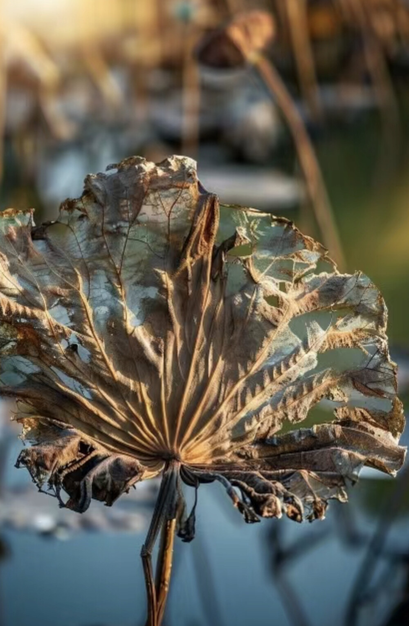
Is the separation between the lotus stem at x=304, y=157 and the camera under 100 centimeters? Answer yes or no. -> No
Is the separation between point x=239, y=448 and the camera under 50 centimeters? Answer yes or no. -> No
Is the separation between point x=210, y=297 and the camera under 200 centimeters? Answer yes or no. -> Yes
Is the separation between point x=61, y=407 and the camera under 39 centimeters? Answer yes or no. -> No
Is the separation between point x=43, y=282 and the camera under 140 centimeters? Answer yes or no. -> Yes
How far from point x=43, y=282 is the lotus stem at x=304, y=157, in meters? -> 1.160 meters
